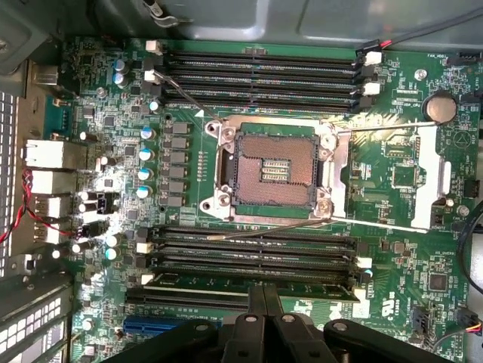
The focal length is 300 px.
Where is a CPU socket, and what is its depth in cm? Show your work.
Pixel: (277, 175)
Opposite edges: (215, 167), (340, 174)
Size in pixels = √((340 − 215)² + (174 − 167)²) = 125 px
Actual size ≈ 8.6 cm
Distance from the camera = focal length × actual size ÷ size in pixels = 300 × 8.6 ÷ 125 = 20.6 cm
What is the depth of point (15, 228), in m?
0.18
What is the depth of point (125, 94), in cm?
21.6
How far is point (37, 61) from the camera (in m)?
0.19
